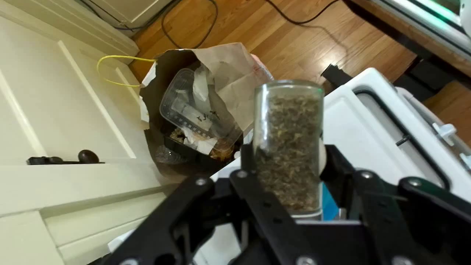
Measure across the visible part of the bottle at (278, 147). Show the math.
Actual size ~ 3.7 cm
Opposite edges: (252, 147), (318, 149)
Size in the image = sqrt((318 - 252)**2 + (149 - 147)**2) = 66 px
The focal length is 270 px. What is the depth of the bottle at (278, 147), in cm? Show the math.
Depth = focal length * actual size / size in the image = 270 * 3.7 / 66 = 15.1 cm
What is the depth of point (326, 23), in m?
1.33
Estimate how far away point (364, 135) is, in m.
0.44
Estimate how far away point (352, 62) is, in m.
1.27
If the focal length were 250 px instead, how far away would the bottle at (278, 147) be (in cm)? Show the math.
Depth = focal length * actual size / size in the image = 250 * 3.7 / 66 = 14.0 cm
